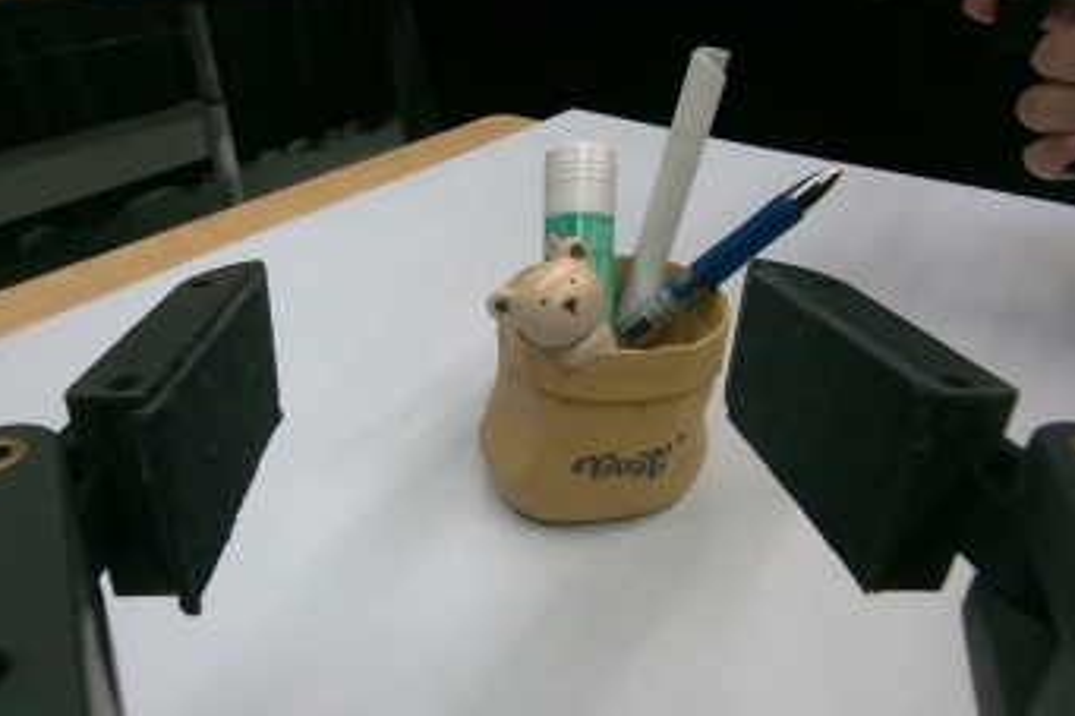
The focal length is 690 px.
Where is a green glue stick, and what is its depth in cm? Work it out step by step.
Pixel: (581, 162)
Endpoints: (546, 233), (613, 233)
Size in pixels = 613 - 546 = 67 px
True size ~ 2.3 cm
Depth = focal length * true size / size in pixels = 690 * 2.3 / 67 = 23.7 cm
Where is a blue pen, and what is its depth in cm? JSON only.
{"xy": [783, 209], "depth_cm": 21.9}
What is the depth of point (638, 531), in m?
0.251
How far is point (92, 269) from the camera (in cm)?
47.5
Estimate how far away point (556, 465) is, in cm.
23.5
